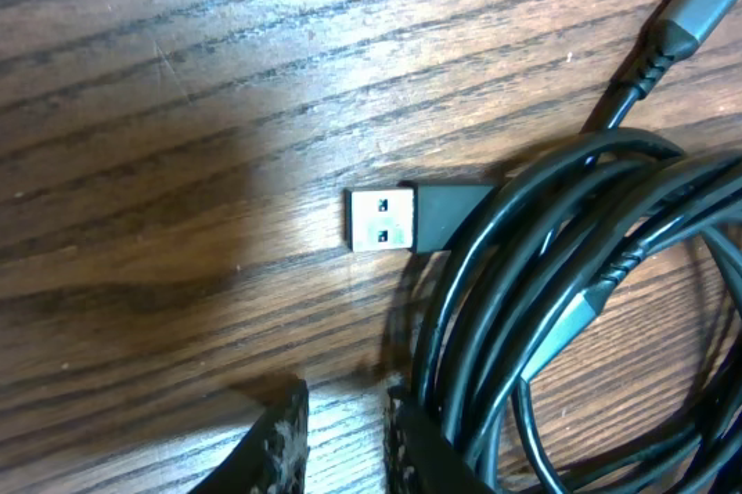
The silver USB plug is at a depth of 9.0cm.
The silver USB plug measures 1.4cm across.
